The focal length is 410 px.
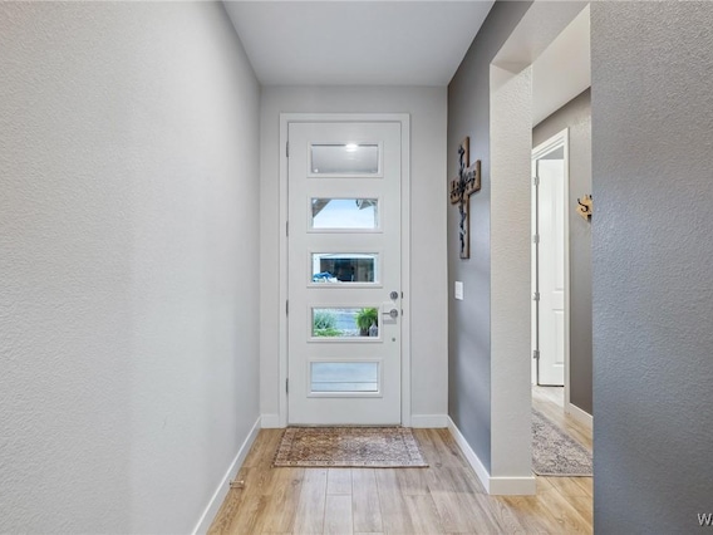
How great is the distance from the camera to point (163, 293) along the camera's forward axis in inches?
59.0

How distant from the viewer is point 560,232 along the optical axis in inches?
162

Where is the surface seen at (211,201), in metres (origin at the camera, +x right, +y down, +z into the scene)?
(-0.72, -0.33, 2.05)

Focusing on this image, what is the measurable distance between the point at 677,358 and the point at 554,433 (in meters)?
2.37

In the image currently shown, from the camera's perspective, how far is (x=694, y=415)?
92 cm

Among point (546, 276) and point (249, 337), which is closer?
point (249, 337)

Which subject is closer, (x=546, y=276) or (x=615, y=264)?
(x=615, y=264)

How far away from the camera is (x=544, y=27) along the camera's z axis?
6.11 ft

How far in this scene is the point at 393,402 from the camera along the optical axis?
125 inches

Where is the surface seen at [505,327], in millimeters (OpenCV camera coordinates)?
(822, 328, 2244)

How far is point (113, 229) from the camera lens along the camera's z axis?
1179mm

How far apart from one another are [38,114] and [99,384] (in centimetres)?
67

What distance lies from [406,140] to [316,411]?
2.21 metres

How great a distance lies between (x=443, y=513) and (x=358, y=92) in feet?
9.37

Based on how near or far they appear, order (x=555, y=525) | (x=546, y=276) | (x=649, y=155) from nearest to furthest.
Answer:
(x=649, y=155), (x=555, y=525), (x=546, y=276)

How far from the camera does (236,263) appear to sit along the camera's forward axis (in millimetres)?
2511

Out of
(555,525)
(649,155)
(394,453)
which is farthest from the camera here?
(394,453)

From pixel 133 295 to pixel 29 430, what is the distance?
48cm

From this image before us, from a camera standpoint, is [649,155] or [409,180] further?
[409,180]

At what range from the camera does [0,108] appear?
810mm

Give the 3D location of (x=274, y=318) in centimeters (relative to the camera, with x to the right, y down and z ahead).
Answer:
(-63, 39, 318)

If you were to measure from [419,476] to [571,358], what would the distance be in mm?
1789

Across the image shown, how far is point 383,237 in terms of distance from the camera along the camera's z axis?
10.4 ft
